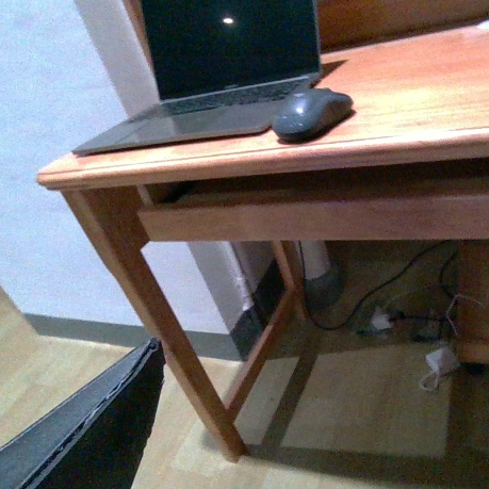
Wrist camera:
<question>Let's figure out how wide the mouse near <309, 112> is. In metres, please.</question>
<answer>0.047 m</answer>
